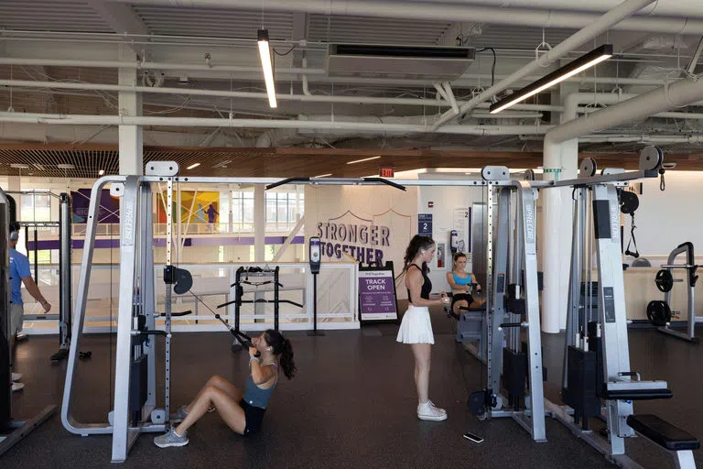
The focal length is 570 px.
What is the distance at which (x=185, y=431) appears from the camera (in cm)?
423

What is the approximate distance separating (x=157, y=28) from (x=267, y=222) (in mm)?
28091

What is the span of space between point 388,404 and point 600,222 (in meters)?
2.43

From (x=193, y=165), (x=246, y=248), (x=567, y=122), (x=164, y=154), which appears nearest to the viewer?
(x=567, y=122)

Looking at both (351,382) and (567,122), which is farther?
(567,122)

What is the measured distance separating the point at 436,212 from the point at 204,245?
16.5 metres

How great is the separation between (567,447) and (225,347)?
174 inches

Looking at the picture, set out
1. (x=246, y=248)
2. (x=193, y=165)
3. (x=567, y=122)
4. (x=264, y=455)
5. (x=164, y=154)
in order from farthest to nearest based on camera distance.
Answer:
(x=246, y=248) > (x=193, y=165) > (x=164, y=154) > (x=567, y=122) > (x=264, y=455)

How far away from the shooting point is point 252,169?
13055 millimetres

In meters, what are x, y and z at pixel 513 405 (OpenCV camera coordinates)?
(1.38, 1.46, 4.89)

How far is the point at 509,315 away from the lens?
4.98 m

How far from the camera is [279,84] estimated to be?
9445mm

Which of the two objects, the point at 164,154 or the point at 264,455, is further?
the point at 164,154

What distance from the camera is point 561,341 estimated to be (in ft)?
25.6

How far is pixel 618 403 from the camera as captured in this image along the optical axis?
13.0 ft

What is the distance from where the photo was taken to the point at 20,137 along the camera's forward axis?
11.3m

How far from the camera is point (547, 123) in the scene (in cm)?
979

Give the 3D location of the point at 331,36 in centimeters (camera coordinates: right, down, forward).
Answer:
(-24, -239, 692)

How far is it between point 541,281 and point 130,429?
3.49m

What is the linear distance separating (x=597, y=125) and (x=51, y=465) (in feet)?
21.8

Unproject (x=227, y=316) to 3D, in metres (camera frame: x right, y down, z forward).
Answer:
(-1.83, 1.21, 8.46)

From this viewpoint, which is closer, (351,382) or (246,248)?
(351,382)

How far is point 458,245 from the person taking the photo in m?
11.9
